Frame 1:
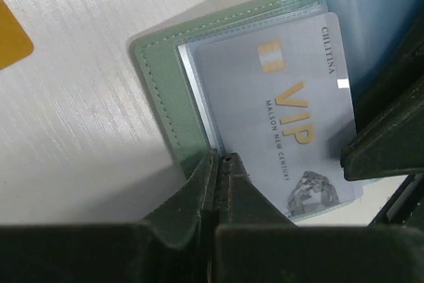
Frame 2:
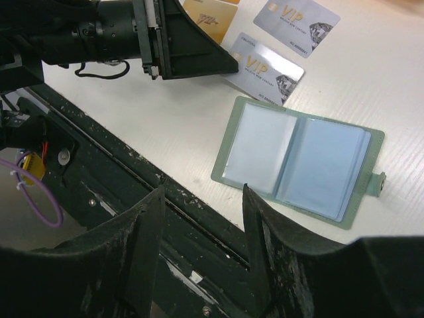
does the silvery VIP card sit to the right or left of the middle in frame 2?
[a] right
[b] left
a

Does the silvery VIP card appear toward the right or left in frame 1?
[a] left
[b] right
b

